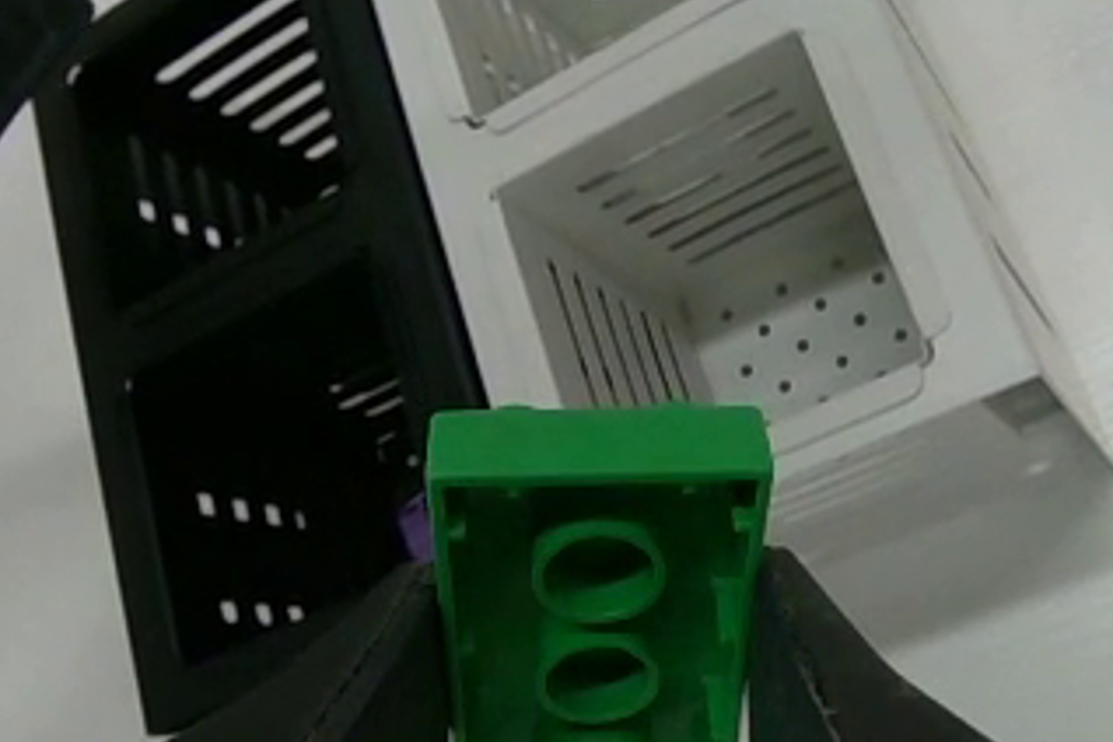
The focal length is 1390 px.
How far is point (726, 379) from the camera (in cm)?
39.0
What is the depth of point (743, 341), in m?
0.389
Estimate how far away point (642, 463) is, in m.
0.127
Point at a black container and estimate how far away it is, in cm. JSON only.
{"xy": [274, 351], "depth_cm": 35.1}
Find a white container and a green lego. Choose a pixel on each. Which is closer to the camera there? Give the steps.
White container: at (708, 194), depth ≈ 33.6 cm
Green lego: at (600, 533), depth ≈ 13.0 cm
Compare the depths: 13.0 < 33.6
Closer: green lego
